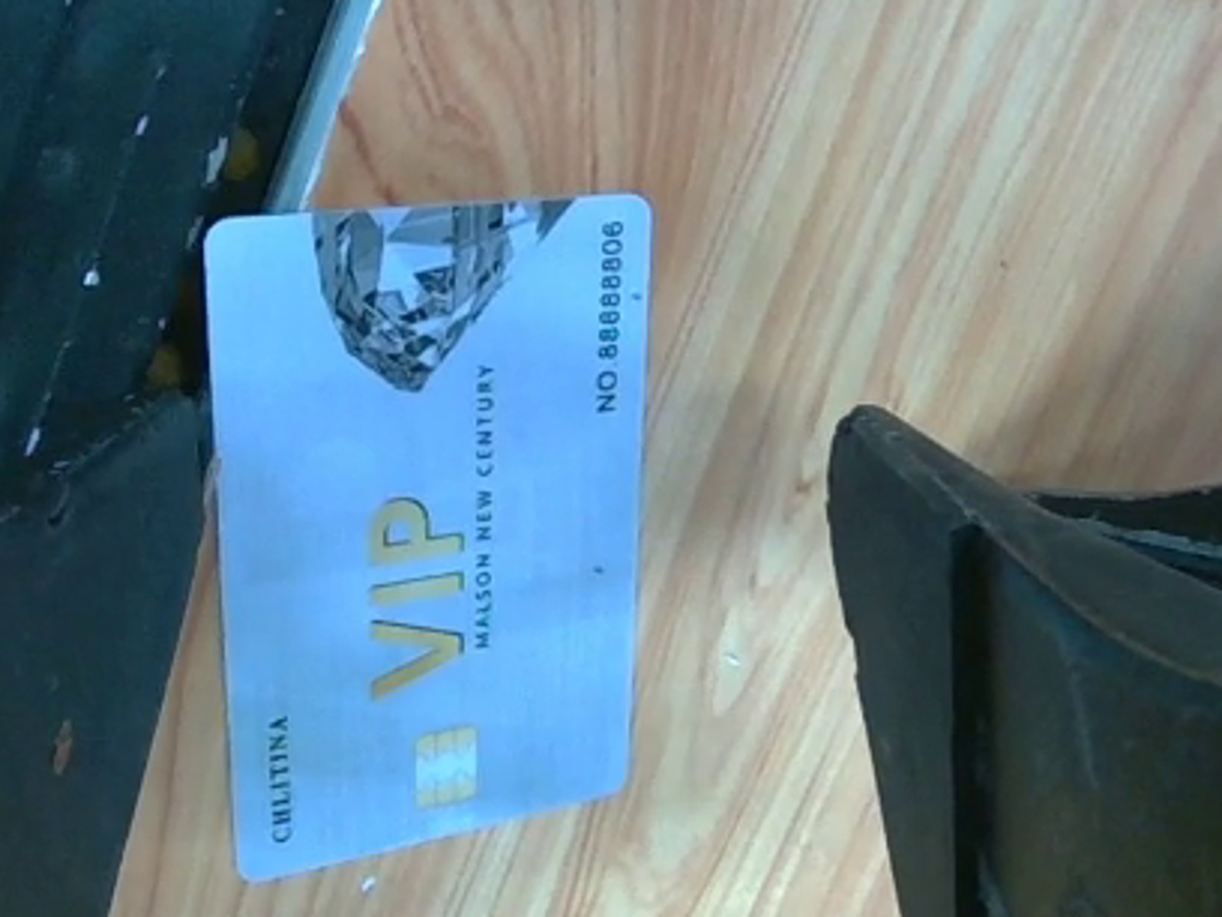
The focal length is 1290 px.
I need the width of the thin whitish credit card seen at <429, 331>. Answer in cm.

approx. 5.4 cm

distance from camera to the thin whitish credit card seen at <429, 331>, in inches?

approx. 6.0 in

